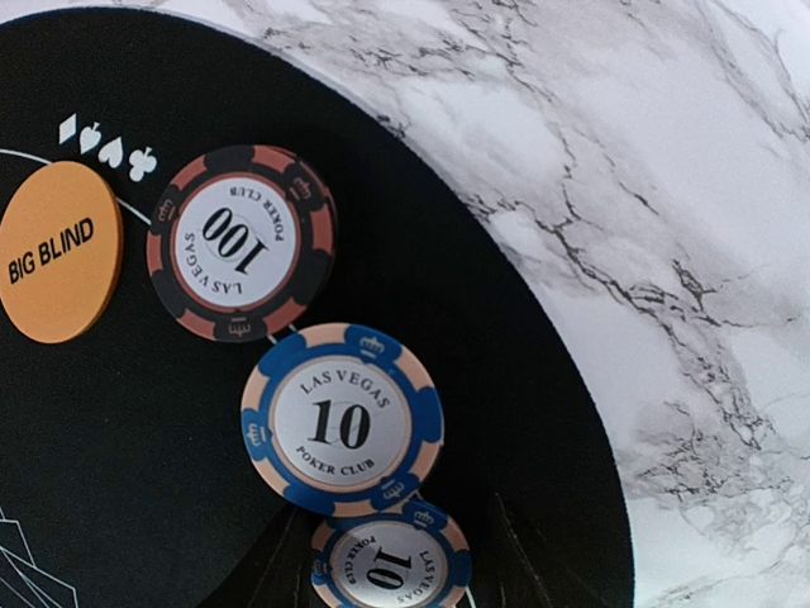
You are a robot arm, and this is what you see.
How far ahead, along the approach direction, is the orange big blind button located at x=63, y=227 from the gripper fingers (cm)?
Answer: 2.8 cm.
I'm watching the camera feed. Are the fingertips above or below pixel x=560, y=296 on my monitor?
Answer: Below.
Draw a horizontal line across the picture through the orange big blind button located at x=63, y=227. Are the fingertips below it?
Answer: Yes.
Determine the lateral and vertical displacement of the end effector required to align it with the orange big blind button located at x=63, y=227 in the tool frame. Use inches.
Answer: Left 3.4 in; up 2.6 in.
